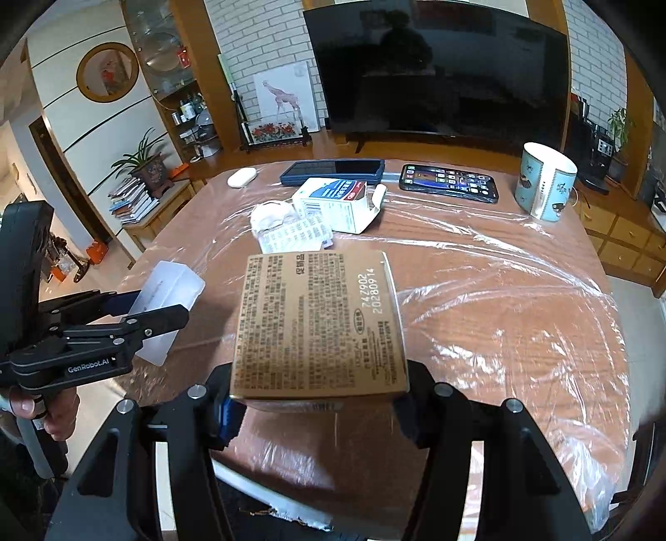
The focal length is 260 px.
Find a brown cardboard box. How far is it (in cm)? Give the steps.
Pixel: (316, 325)
Edges: (237, 327), (400, 319)
Span in pixels = √((400 − 237)² + (327 − 319)²) = 163 px
Physical span ≈ 5.6 cm
Depth = focal length × physical span ÷ span in pixels = 260 × 5.6 ÷ 163 = 8.9 cm
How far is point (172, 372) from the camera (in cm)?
21.1
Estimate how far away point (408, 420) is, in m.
0.070
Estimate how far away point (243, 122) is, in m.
1.336
